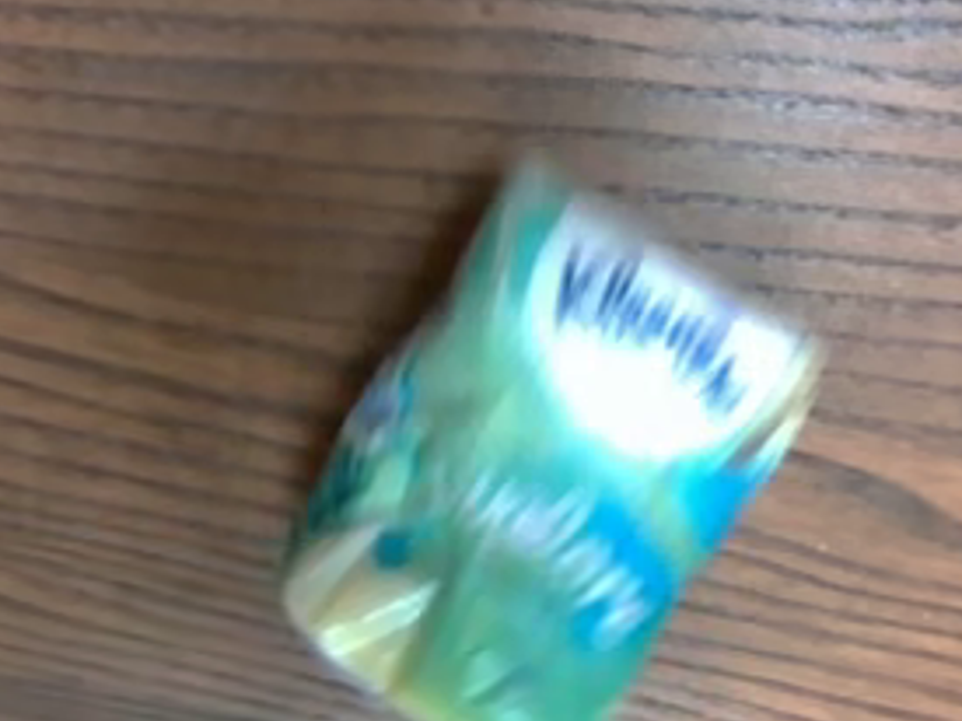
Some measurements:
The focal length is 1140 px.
Okay, and how long is the green packet at (575, 425)? Reply in plain English.

The span of the green packet at (575, 425) along its longest direction is 7.4 centimetres.

Is the green packet at (575, 425) small enough across to fit a 10 centimetres opening?

Yes

